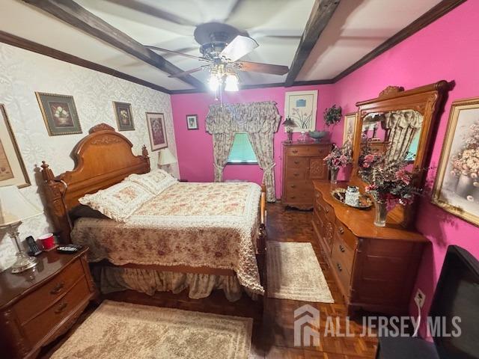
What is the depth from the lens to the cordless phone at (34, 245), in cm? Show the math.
Opposite edges: (26, 237), (37, 255)
Real size parallel to the image plane ≈ 18.1 cm
Apparent size = √((37 - 26)² + (255 - 237)²) = 21 px
Focal length ≈ 190 px
Depth = focal length × real size / apparent size = 190 × 18.1 / 21 = 163.8 cm
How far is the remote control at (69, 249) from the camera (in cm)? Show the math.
Opposite edges: (56, 248), (80, 248)
Real size parallel to the image plane ≈ 21.6 cm
Apparent size = 80 - 56 = 24 px
Depth = focal length × real size / apparent size = 190 × 21.6 / 24 = 171.0 cm
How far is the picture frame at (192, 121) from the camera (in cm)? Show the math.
Opposite edges: (192, 114), (192, 129)
Real size parallel to the image plane ≈ 33.0 cm
Apparent size = 129 - 114 = 15 px
Depth = focal length × real size / apparent size = 190 × 33.0 / 15 = 418.0 cm
